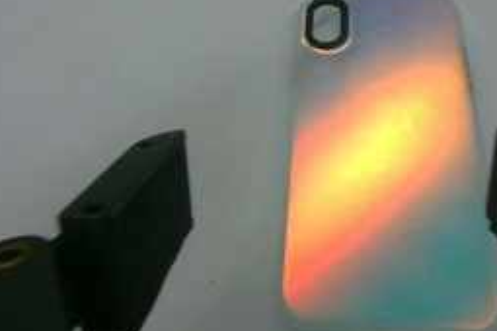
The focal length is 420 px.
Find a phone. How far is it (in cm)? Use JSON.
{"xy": [390, 261], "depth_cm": 14.8}
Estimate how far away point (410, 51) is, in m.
0.20
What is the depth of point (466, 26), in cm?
20.1
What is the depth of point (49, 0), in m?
0.22
